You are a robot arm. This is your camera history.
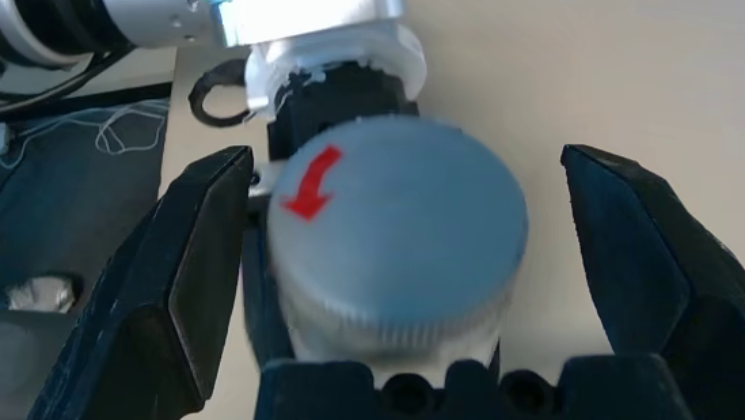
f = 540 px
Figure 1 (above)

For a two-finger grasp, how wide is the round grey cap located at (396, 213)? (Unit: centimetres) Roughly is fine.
5 centimeters
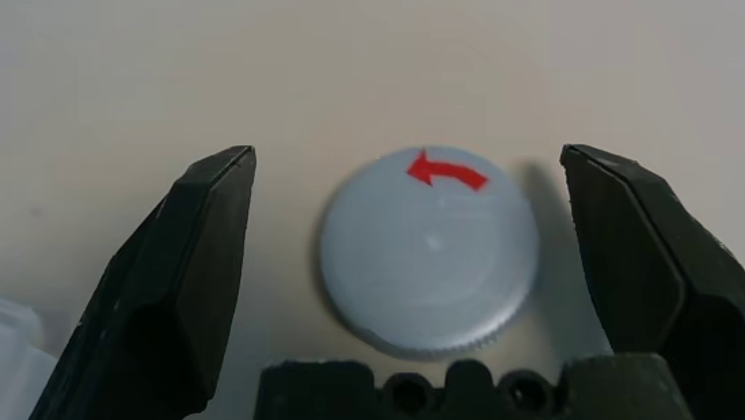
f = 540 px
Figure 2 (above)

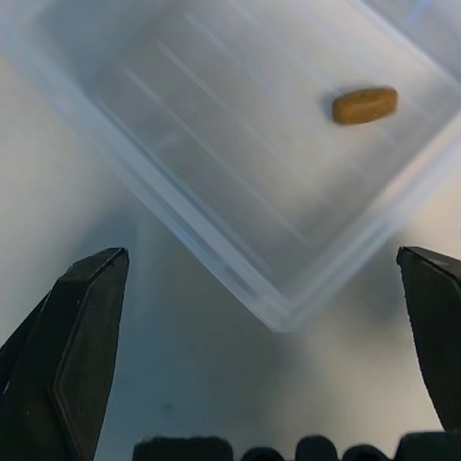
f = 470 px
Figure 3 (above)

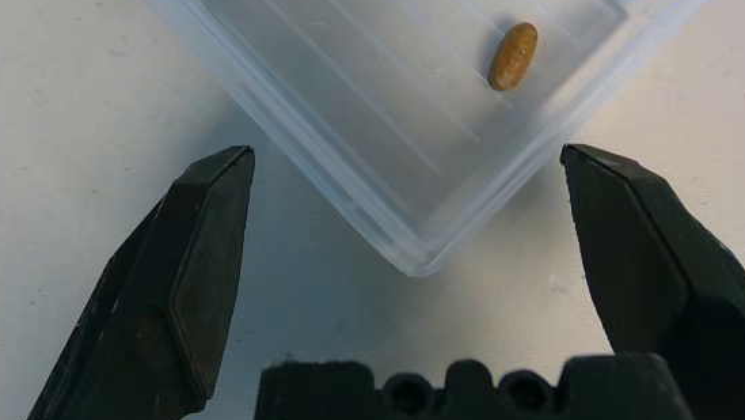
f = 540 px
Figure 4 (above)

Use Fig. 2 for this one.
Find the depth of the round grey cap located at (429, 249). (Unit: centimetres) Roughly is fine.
12 centimeters
